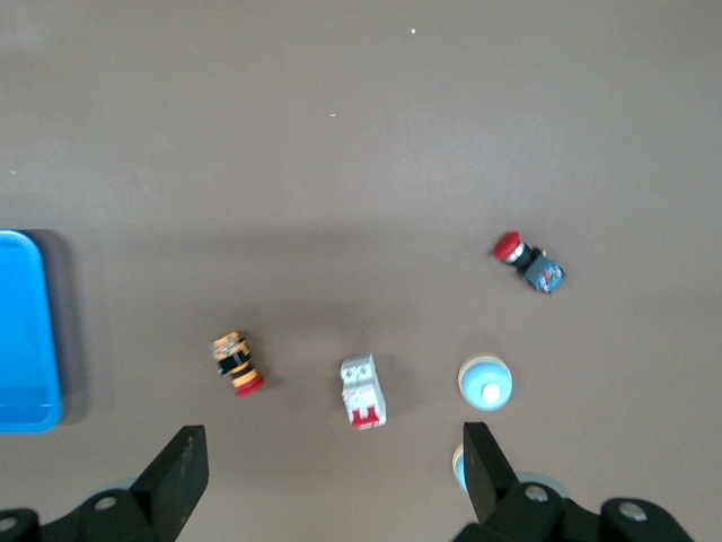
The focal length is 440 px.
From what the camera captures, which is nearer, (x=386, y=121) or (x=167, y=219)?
(x=386, y=121)

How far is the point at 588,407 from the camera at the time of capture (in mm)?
542

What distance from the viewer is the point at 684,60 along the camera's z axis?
470mm

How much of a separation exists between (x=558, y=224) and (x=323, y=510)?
48.0cm

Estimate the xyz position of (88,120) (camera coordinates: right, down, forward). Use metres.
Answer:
(-0.331, -0.184, 0.521)

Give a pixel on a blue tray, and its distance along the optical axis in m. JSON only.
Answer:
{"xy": [28, 424], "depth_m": 0.556}

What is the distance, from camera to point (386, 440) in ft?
1.86

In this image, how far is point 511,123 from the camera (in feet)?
1.61

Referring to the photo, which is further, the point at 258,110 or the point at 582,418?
the point at 582,418

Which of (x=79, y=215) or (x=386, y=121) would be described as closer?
(x=386, y=121)

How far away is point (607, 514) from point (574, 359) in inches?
19.15

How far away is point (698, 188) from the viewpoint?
19.32 inches

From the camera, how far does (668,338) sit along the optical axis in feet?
1.71

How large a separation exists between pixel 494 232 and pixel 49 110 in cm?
55.4

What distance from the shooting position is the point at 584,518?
0.334 ft

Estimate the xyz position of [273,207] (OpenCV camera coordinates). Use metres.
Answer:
(-0.108, -0.079, 0.524)

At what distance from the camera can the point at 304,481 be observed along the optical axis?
1.910ft

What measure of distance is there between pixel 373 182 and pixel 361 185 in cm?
1.5
